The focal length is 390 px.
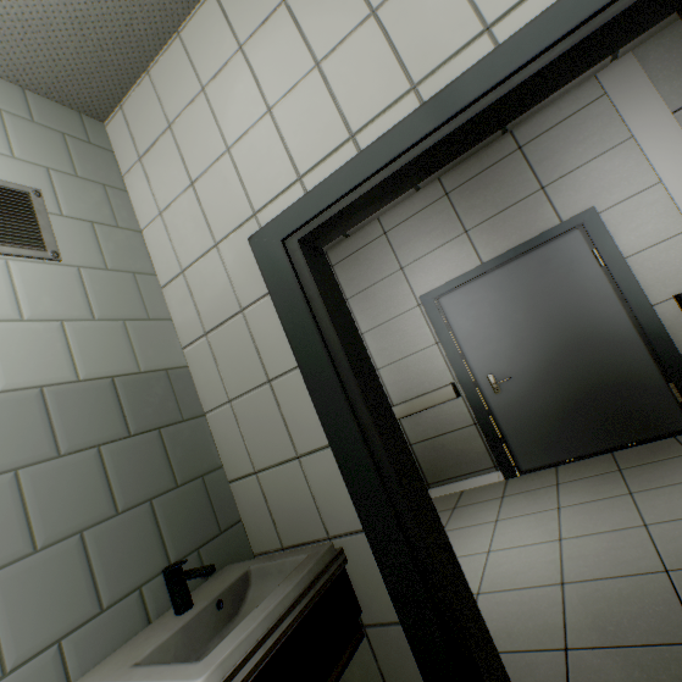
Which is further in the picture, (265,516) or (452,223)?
(452,223)

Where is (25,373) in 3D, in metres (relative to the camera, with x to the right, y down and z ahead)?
(-1.07, 0.11, 1.29)

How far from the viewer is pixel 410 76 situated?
1303 mm

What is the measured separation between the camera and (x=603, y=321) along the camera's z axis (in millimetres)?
3762

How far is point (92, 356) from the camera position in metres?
1.51

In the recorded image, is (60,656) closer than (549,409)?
Yes

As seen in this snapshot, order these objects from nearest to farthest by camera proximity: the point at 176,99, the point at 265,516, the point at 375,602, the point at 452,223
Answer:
the point at 375,602, the point at 265,516, the point at 176,99, the point at 452,223

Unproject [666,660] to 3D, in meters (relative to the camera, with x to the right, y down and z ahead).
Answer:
(1.27, 1.25, 1.59)

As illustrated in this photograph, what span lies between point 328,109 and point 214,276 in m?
0.85

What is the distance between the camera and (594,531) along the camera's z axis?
2643mm

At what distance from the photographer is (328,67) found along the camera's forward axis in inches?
56.7

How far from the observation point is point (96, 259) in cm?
170

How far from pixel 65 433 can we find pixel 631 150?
15.5ft

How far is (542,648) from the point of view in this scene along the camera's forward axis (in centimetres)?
188

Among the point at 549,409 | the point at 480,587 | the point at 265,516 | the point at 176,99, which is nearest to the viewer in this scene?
the point at 265,516

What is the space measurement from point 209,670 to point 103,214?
185 centimetres

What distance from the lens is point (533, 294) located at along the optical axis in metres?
4.02

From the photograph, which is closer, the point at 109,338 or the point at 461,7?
the point at 461,7

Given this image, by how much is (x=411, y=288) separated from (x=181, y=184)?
10.5 feet

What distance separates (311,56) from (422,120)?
0.56 m

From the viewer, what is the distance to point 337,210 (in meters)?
1.46

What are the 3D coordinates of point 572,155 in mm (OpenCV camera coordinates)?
(2240, -1803, 3808)

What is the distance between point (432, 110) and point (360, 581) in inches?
66.5
